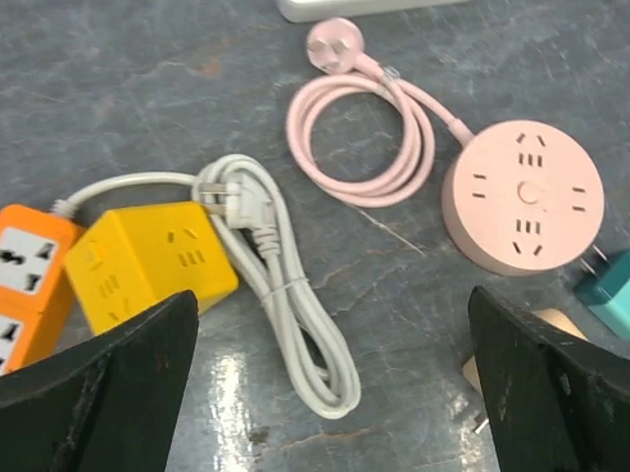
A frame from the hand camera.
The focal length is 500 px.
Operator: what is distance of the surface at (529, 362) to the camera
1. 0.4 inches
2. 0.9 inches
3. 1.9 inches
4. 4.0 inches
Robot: 4. 4.0 inches
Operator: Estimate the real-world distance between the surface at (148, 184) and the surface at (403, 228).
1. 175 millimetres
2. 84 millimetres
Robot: 1. 175 millimetres
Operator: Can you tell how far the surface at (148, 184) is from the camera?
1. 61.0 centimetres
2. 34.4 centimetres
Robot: 2. 34.4 centimetres
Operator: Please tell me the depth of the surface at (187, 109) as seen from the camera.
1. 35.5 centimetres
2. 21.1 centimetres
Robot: 1. 35.5 centimetres
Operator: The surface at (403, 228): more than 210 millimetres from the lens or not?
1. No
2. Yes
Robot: 2. Yes
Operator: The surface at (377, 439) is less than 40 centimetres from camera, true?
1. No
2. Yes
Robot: 2. Yes
